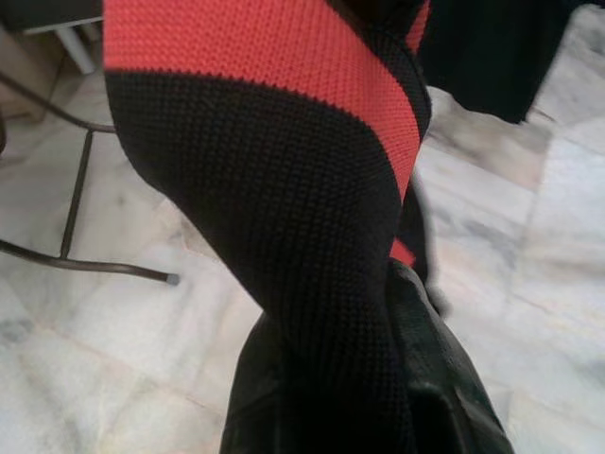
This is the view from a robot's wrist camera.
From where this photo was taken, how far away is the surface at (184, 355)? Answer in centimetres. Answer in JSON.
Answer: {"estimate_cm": 80.6}
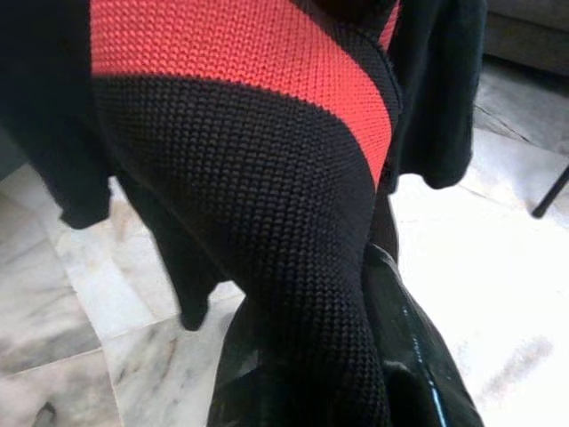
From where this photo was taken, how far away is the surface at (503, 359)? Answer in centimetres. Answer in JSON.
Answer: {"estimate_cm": 70.1}
